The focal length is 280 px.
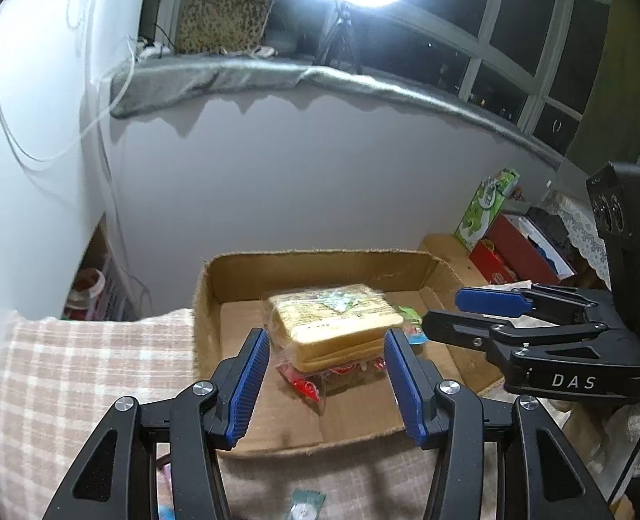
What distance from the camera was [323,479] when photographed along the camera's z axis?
0.169 metres

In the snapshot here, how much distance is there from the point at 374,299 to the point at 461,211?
0.776 m

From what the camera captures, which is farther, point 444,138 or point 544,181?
point 544,181

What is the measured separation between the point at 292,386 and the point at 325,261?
12.1cm

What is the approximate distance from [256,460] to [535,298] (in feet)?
0.780

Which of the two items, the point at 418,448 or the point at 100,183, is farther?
the point at 100,183

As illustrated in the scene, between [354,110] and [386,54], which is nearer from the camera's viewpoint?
[354,110]

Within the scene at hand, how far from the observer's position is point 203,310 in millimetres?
210

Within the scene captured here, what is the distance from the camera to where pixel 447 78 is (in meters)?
1.194

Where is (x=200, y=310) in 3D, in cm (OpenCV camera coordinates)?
(-9.2, 3.9, 19.8)

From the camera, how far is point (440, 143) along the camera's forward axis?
0.650 meters

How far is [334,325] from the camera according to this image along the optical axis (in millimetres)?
209

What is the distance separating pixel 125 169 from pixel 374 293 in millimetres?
582

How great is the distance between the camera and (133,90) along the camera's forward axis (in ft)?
1.222

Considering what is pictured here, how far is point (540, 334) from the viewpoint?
9.3 cm

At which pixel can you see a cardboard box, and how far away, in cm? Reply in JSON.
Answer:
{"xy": [315, 427], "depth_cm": 19.5}

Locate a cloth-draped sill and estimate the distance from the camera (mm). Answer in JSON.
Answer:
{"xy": [252, 74], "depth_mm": 436}

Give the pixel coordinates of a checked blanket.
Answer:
[84, 377]

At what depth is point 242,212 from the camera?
65.3 centimetres

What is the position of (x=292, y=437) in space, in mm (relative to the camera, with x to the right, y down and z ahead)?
(-22, 139, 186)
